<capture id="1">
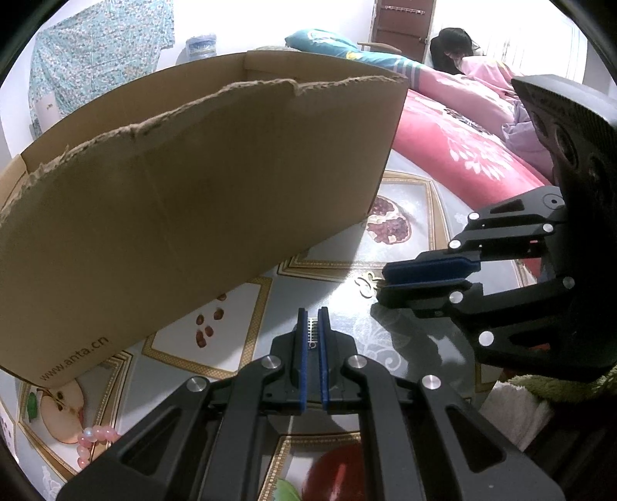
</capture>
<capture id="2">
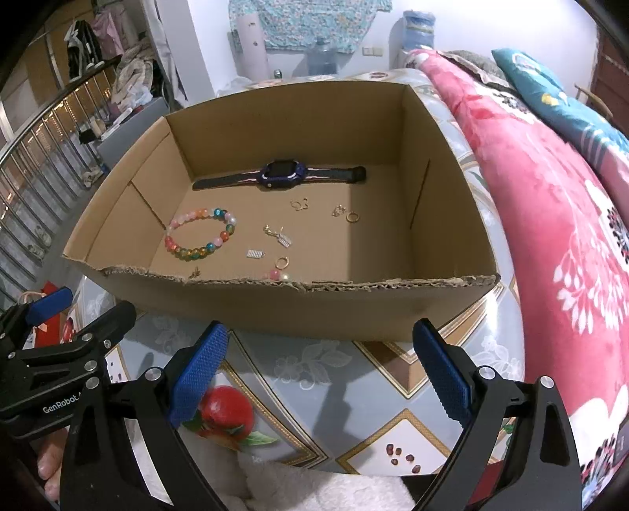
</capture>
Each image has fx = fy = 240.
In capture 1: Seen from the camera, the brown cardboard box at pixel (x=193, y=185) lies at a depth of 2.9 in.
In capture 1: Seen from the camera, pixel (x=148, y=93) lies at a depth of 6.4 in.
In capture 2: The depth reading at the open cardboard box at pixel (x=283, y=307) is 4.4 in.
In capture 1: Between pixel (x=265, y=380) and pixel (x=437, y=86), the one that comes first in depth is pixel (x=265, y=380).
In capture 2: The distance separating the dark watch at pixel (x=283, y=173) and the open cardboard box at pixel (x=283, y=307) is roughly 7.8 in.
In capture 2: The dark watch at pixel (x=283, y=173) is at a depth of 10.5 in.
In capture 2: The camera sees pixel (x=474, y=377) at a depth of 2.5 in.
